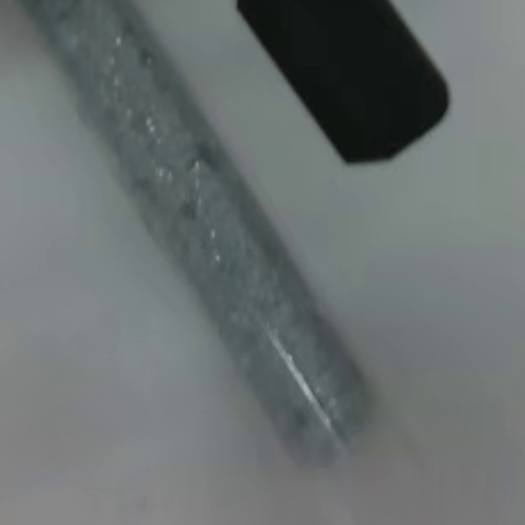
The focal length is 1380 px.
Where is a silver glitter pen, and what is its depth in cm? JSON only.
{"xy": [165, 156], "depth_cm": 19.1}
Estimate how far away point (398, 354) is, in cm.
20.0
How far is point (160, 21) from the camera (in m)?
0.207
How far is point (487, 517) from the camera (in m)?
0.196
